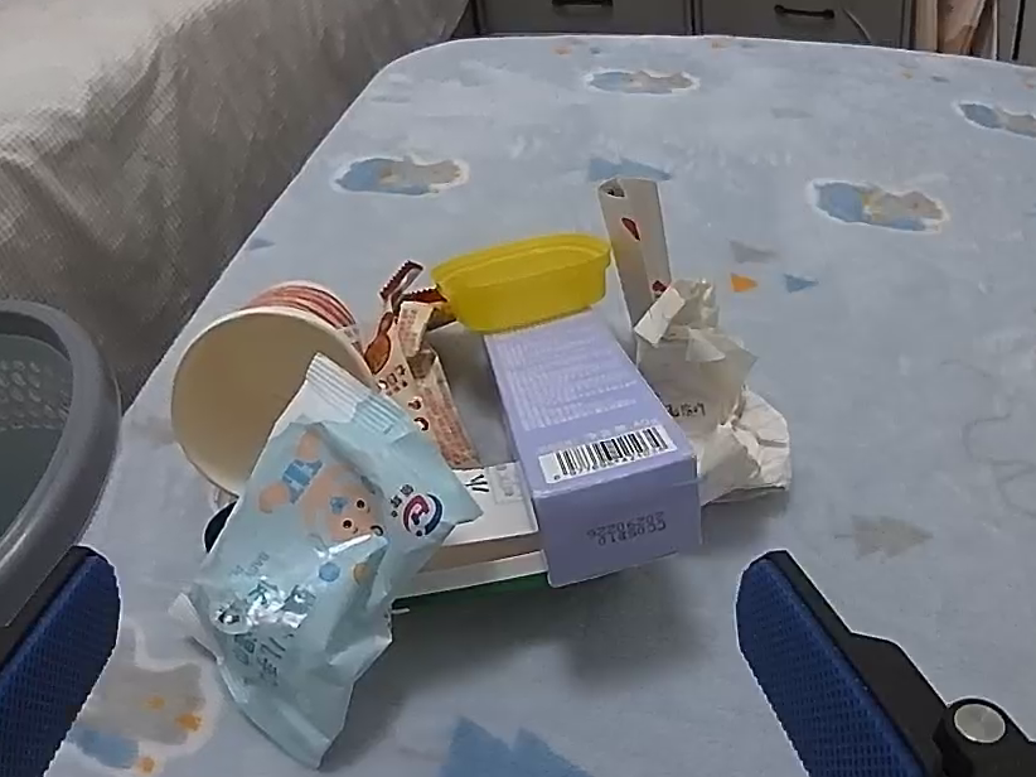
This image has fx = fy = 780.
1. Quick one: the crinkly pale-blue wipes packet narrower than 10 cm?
yes
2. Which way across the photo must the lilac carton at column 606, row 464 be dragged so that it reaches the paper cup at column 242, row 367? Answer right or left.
left
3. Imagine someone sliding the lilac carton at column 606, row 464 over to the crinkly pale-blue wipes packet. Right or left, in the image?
left
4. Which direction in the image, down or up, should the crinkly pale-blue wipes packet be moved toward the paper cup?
up
